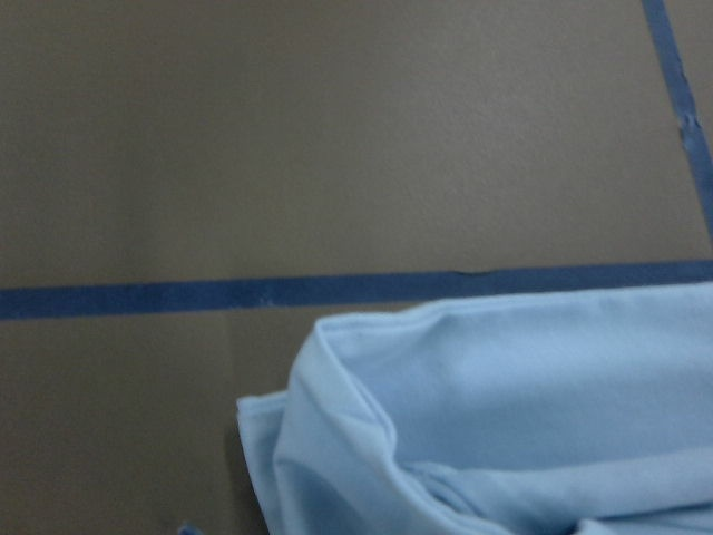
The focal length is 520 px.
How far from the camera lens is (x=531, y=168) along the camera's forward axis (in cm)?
19.3

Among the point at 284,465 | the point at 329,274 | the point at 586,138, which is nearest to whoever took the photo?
the point at 284,465

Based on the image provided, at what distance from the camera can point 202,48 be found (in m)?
0.197

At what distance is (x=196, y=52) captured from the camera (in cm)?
19.7

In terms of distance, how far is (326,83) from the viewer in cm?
19.7

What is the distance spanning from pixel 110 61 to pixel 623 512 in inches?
9.14

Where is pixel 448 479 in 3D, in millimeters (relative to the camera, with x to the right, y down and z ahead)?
(28, 64, 158)

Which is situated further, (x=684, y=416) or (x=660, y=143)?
(x=660, y=143)

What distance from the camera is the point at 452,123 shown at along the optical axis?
7.71 inches

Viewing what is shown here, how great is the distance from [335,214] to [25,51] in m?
0.132

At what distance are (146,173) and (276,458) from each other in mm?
107

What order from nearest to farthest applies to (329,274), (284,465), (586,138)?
1. (284,465)
2. (329,274)
3. (586,138)

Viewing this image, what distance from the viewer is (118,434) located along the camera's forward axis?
16.0 cm

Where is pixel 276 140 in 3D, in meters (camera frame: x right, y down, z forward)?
(-0.029, -0.047, 0.189)

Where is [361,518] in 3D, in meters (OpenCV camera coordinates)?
(0.001, 0.073, 0.152)

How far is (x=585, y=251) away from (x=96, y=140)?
0.179m

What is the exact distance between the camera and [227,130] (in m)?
0.189

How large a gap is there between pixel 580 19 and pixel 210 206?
0.168 m

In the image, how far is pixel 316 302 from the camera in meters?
0.174

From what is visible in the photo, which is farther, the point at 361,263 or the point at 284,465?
the point at 361,263

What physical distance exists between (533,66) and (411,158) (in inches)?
2.56

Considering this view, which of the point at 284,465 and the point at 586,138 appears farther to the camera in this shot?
the point at 586,138

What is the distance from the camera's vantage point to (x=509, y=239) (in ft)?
0.607
